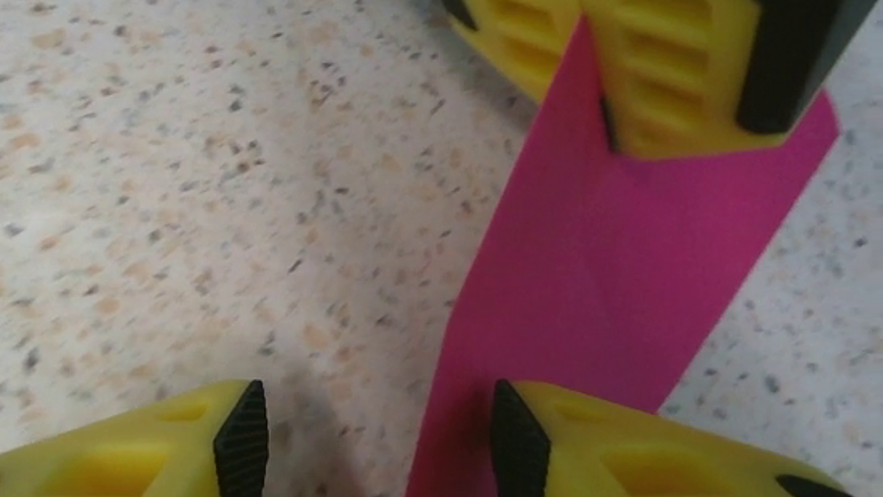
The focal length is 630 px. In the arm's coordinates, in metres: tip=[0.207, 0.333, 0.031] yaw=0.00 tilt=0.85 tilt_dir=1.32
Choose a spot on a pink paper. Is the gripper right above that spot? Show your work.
Pink paper: at (625, 252)
Where the gripper would land: (345, 412)
Offset right in the image: about 0.054 m
Offset up in the image: about 0.029 m
Image right, in the arm's axes = (cos(yaw), sin(yaw)) = (cos(0.00), sin(0.00)) = (1.000, 0.000)
Image up, in the arm's axes = (-sin(yaw), cos(yaw)) = (0.000, 1.000)
Move = offset right * image right + offset up * image up = 0.054 * (1.000, 0.000) + 0.029 * (0.000, 1.000) = (0.054, 0.029) m
Target = tip + move = (0.207, 0.333) + (0.054, 0.029) = (0.261, 0.362) m
Distance to move = sqrt(0.054^2 + 0.029^2) = 0.061 m
Lined up (within 0.02 m)? 0.061 >= 0.02, so no
